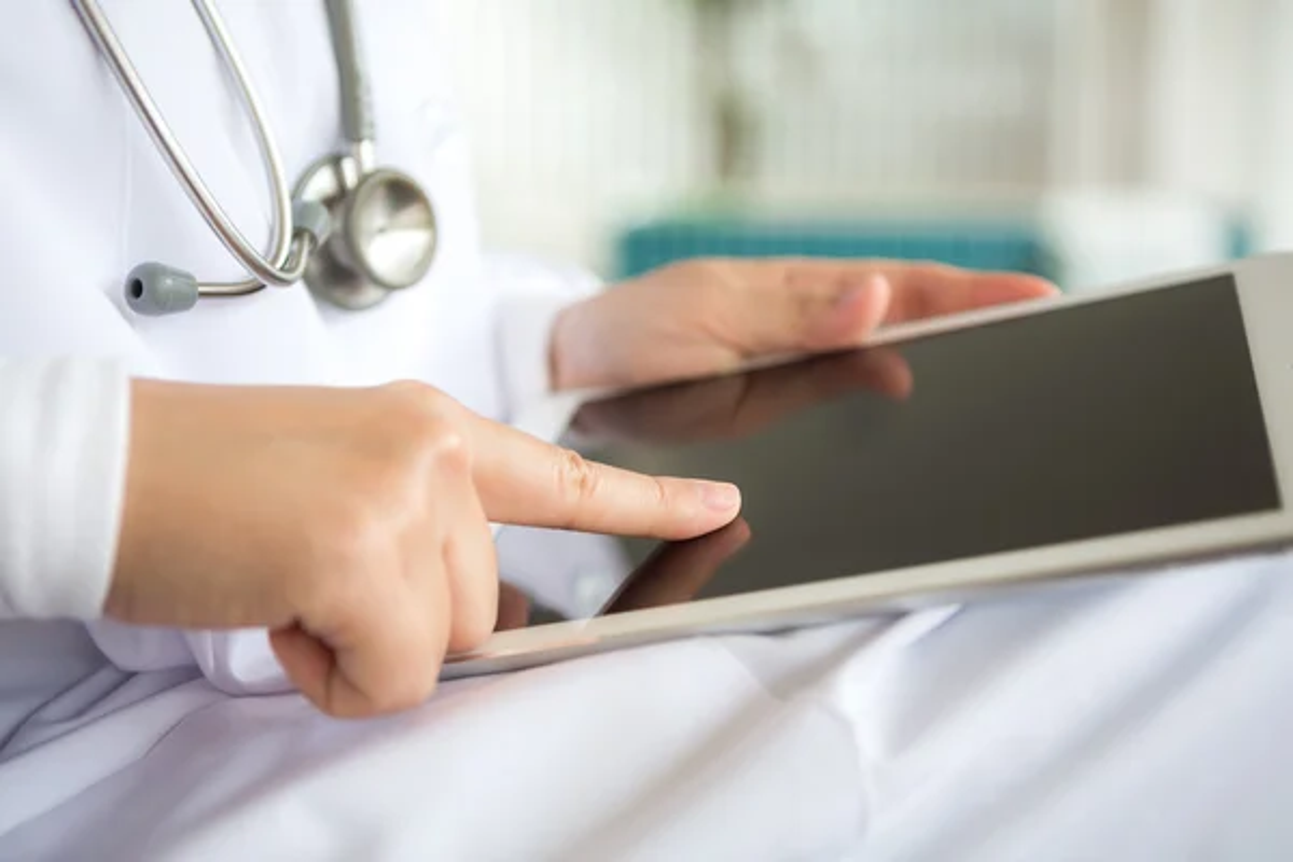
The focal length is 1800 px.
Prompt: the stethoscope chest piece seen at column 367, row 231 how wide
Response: approx. 4.6 centimeters

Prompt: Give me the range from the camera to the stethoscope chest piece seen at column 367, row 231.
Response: approx. 55.3 centimeters

